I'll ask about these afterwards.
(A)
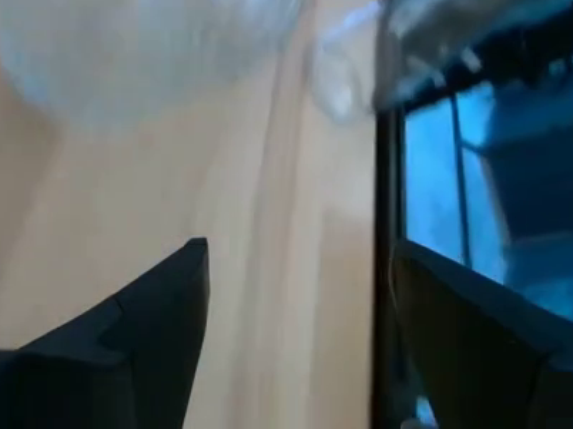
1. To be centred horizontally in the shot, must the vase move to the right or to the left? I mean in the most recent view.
right
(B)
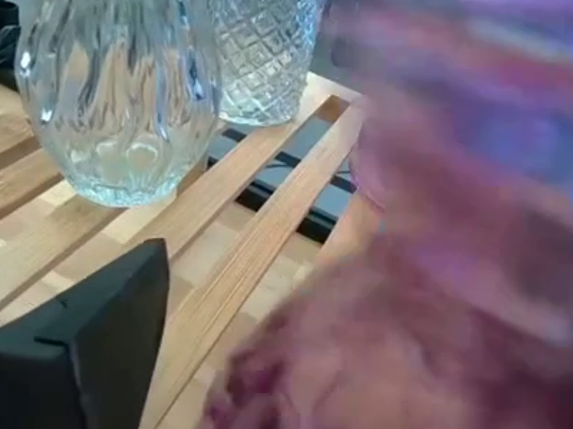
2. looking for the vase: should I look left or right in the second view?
left
